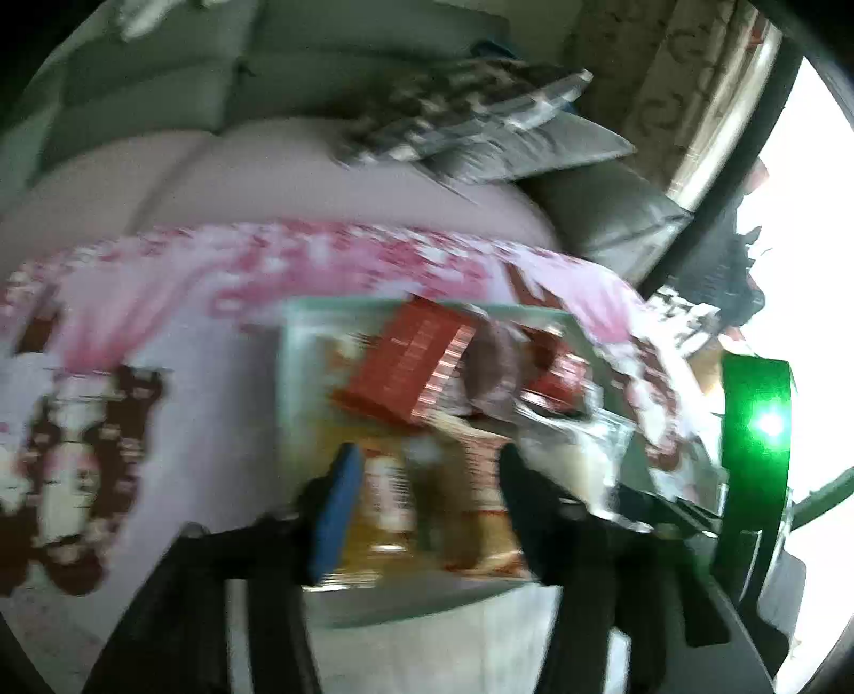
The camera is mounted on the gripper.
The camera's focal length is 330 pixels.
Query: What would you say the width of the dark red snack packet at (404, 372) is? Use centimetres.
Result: 5.9 cm
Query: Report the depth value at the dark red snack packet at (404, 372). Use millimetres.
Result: 227 mm
